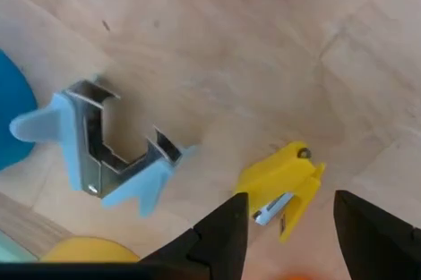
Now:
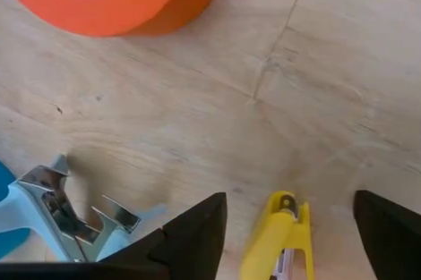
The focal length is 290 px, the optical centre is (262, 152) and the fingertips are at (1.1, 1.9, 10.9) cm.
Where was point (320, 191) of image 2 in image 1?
[346, 160]
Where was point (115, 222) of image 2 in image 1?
[161, 152]
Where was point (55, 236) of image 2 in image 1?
[79, 156]
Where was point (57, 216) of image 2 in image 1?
[90, 136]
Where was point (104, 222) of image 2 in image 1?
[148, 150]
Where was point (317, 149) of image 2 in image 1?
[358, 123]
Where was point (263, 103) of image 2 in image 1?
[324, 68]
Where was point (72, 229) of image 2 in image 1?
[100, 152]
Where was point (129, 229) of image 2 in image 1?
[174, 162]
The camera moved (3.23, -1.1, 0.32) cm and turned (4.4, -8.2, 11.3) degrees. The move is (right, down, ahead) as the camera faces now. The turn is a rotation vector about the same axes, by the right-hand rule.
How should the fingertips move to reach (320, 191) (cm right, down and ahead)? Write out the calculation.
In image 1: (346, 160)
Lens distortion: small
Without the rotation = (346, 160) rotated by (-4.4, 8.2, -11.3) degrees = (396, 161)
Parallax in x = 396 − 320 = 76 px
Pixels from centre = 396 − 262 = 134 px
Depth = (focal length × move right − pixels from centre × move ahead) ÷ parallax = (290 × 3.23 − 134 × 0.32) ÷ 76 = (936.7 − 42.88) ÷ 76 = 893.82 ÷ 76 = 11.8 cm
Right of the camera = (x − centre x) × depth ÷ focal length = (320 − 262) × 11.8 ÷ 290 = 2.4 cm
Down from the camera = (y − centre y) × depth ÷ focal length = (191 − 152) × 11.8 ÷ 290 = 1.6 cm
From the fingertips = (right, down, depth) − fingertips = (2.4, 1.6, 11.8) − (1.1, 1.9, 10.9) = (1.3, -0.3, 0.9) cm
Between the fingers? maybe
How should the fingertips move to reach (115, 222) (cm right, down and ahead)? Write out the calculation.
In image 1: (161, 152)
Lens distortion: small
Without the rotation = (161, 152) rotated by (-4.4, 8.2, -11.3) degrees = (209, 189)
Parallax in x = 209 − 115 = 94 px
Pixels from centre = 209 − 262 = -53 px
Depth = (focal length × move right − pixels from centre × move ahead) ÷ parallax = (290 × 3.23 − (-53) × 0.32) ÷ 94 = (936.7 − (-16.96)) ÷ 94 = 953.66 ÷ 94 = 10.1 cm
Right of the camera = (x − centre x) × depth ÷ focal length = (115 − 262) × 10.1 ÷ 290 = -5.1 cm
Down from the camera = (y − centre y) × depth ÷ focal length = (222 − 152) × 10.1 ÷ 290 = 2.4 cm
From the fingertips = (right, down, depth) − fingertips = (-5.1, 2.4, 10.1) − (1.1, 1.9, 10.9) = (-6.2, 0.5, -0.8) cm
Between the fingers? no
